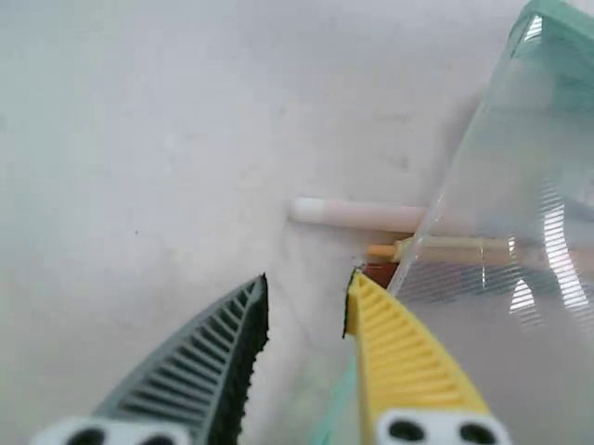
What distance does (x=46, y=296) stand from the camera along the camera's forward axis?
194mm

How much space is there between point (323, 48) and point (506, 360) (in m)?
0.17

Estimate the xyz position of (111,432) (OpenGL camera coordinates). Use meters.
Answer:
(-0.032, -0.036, -0.072)

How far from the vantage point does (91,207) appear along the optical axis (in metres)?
0.20

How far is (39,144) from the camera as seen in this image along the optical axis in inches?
8.42

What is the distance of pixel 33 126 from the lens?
0.22m

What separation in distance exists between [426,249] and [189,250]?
0.11 metres

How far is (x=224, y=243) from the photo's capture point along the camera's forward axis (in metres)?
0.19

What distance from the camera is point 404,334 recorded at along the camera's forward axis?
0.339ft

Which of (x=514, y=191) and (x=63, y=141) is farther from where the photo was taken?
(x=63, y=141)

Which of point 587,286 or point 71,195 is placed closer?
point 587,286

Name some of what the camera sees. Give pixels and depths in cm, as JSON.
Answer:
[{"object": "pale pink pen", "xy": [357, 214], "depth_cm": 19.1}, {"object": "pencil", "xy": [455, 247], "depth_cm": 17.3}]

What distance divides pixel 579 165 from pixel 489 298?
0.224 ft

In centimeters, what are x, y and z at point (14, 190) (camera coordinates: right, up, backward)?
(-14.0, 1.6, -20.9)

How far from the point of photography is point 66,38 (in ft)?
0.75

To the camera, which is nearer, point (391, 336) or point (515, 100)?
point (391, 336)

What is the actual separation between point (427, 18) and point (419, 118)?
5.6cm

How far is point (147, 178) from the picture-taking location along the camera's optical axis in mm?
205
